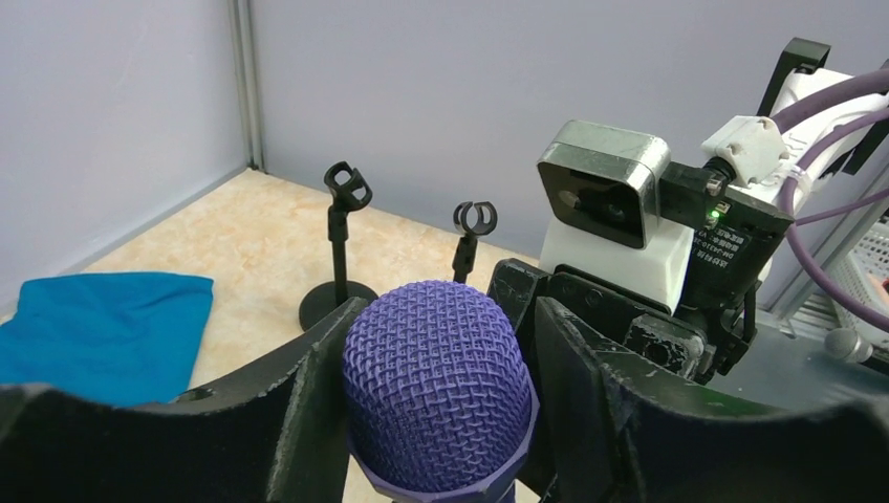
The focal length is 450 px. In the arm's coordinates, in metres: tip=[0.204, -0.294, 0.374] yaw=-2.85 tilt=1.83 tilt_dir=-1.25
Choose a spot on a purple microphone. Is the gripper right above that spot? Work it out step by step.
Purple microphone: pixel (439, 390)
Going straight down, the gripper lands: below the image
Error right in the image ≈ -0.005 m
Error up in the image ≈ -0.049 m (measured in the arm's xy plane; from this camera angle, the point appears above the landing spot)
Image right, in the arm's axes = (cos(yaw), sin(yaw)) = (cos(-2.85), sin(-2.85)) = (-0.958, -0.287)
Image up, in the arm's axes = (-sin(yaw), cos(yaw)) = (0.287, -0.958)
Move = error right · image right + error up · image up = -0.005 · (-0.958, -0.287) + (-0.049) · (0.287, -0.958) = (-0.009, 0.048) m
Target = tip + move = (0.204, -0.294) + (-0.009, 0.048) = (0.195, -0.246) m
Length of the move = √((-0.009)² + 0.048²) = 0.049 m
Lined up (within 0.02 m)? 0.049 ≥ 0.02, so no
